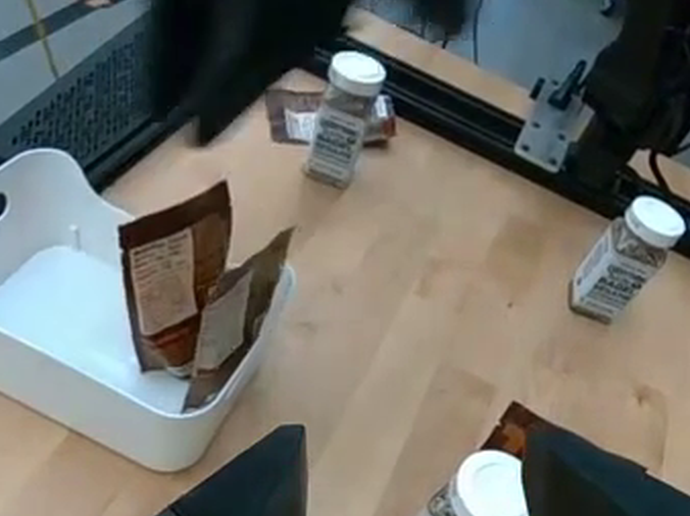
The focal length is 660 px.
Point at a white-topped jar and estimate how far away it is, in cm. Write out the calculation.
Position in the image: (625, 258)
Endpoints: (582, 314), (667, 204)
Size in the image = √((667 − 582)² + (314 − 204)²) = 139 px
Physical size ≈ 11.1 cm
Depth = focal length × physical size ÷ size in the image = 660 × 11.1 ÷ 139 = 52.7 cm
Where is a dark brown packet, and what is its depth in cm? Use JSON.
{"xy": [176, 237], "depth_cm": 35.2}
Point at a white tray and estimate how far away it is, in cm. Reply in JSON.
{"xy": [17, 300], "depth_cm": 43.8}
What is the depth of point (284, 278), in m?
0.41
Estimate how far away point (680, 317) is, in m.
0.62
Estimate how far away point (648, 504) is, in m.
0.07
